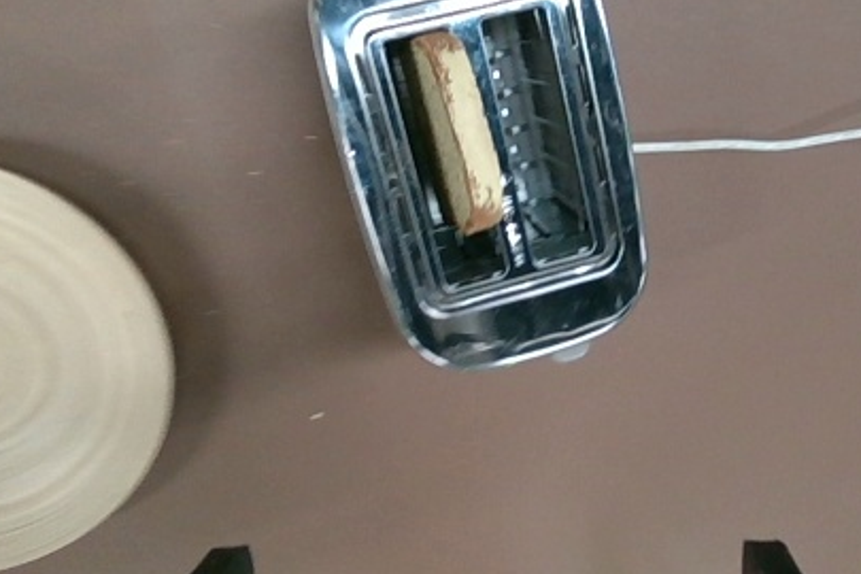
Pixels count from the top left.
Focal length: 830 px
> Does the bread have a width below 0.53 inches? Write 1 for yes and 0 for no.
0
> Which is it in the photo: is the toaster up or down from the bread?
down
